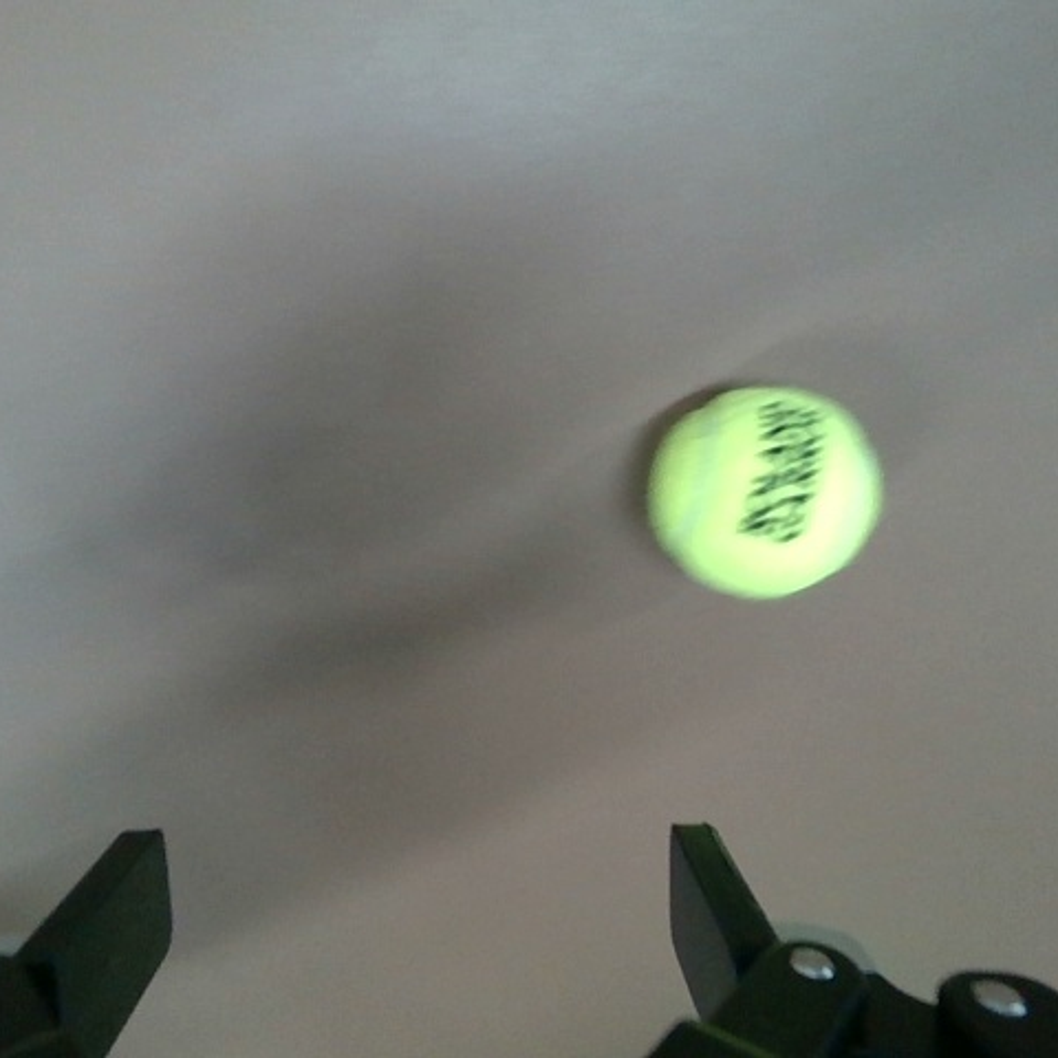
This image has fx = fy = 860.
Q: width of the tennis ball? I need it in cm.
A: about 7.1 cm
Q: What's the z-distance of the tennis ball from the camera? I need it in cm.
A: about 25.7 cm
